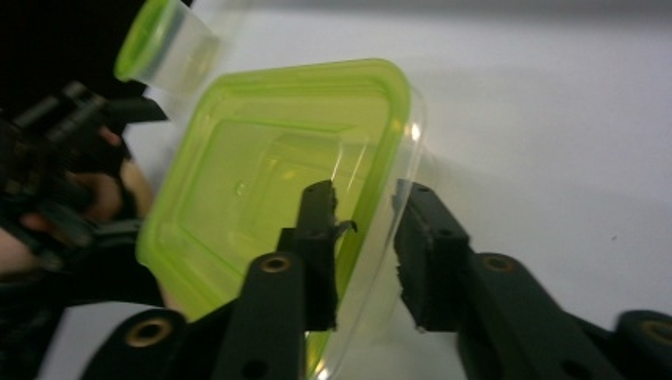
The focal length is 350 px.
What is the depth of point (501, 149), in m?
0.128
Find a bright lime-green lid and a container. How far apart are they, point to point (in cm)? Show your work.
Bright lime-green lid: at (132, 62), depth ~ 32.6 cm
Container: at (171, 43), depth ~ 31.1 cm
Gap in the image plane ~ 4.7 cm
Depth gap = 32.6 - 31.1 = 1.5 cm
Total distance = sqrt(gap in the image plane**2 + depth gap**2) = sqrt(4.7**2 + 1.5**2) = 4.9 cm
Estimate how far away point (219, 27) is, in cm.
36.4
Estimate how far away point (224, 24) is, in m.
0.358
